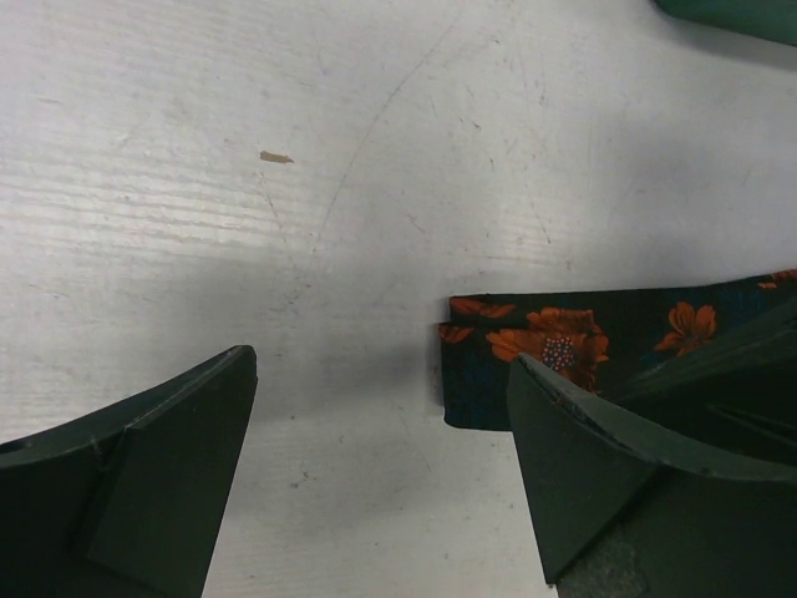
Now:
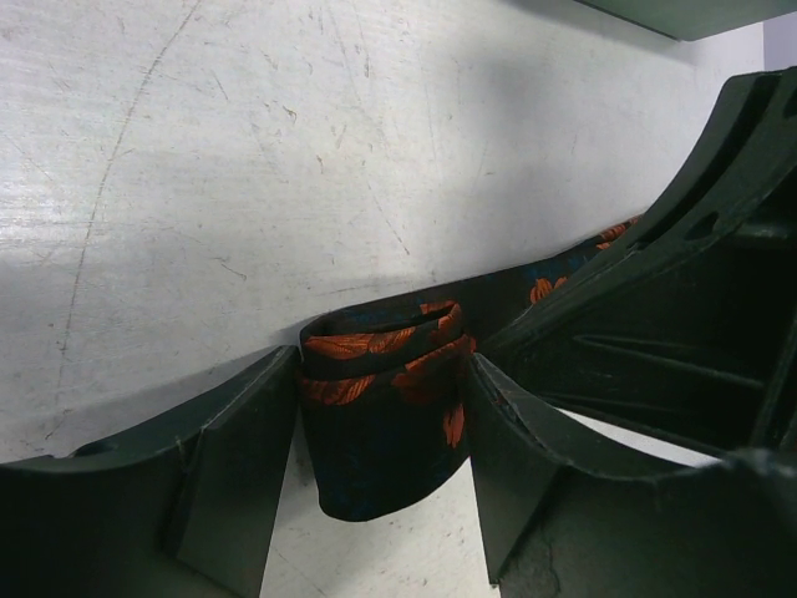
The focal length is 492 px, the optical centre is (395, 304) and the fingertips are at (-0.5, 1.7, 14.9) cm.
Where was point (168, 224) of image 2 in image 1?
[383, 189]
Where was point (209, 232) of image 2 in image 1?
[407, 198]
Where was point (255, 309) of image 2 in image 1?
[426, 255]
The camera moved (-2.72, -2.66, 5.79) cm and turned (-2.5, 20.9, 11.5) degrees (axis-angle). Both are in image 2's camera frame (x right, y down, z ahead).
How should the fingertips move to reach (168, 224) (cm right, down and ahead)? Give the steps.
Same point in image 1: (383, 189)
Lens distortion: small
Without the rotation = (383, 189) rotated by (2.5, -20.9, -11.5) degrees = (165, 179)
Parallax in y = 179 - 224 = -45 px
Pixels from centre = 179 - 304 = -125 px
Depth = (focal length * move down - pixels from centre * move ahead) / parallax = (492 * (-2.66) - (-125) * 5.79) / (-45) = (-1308.72 - (-723.75)) / (-45) = -584.97 / (-45) = 13.0 cm
Right of the camera = (x - centre x) * depth / focal length = (168 - 395) * 13.0 / 492 = -6.0 cm
Down from the camera = (y - centre y) * depth / focal length = (224 - 304) * 13.0 / 492 = -2.1 cm
From the fingertips = (right, down, depth) - fingertips = (-6.0, -2.1, 13.0) - (-0.5, 1.7, 14.9) = (-5.5, -3.8, -1.9) cm
Between the fingers? no
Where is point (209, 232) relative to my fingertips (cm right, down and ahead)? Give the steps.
Same point in image 1: (407, 198)
Lens distortion: small
Without the rotation = (407, 198) rotated by (2.5, -20.9, -11.5) degrees = (195, 186)
Parallax in y = 186 - 232 = -46 px
Pixels from centre = 186 - 304 = -118 px
Depth = (focal length * move down - pixels from centre * move ahead) / parallax = (492 * (-2.66) - (-118) * 5.79) / (-46) = (-1308.72 - (-683.22)) / (-46) = -625.5 / (-46) = 13.6 cm
Right of the camera = (x - centre x) * depth / focal length = (209 - 395) * 13.6 / 492 = -5.1 cm
Down from the camera = (y - centre y) * depth / focal length = (232 - 304) * 13.6 / 492 = -2.0 cm
From the fingertips = (right, down, depth) - fingertips = (-5.1, -2.0, 13.6) - (-0.5, 1.7, 14.9) = (-4.6, -3.7, -1.3) cm
Between the fingers? no
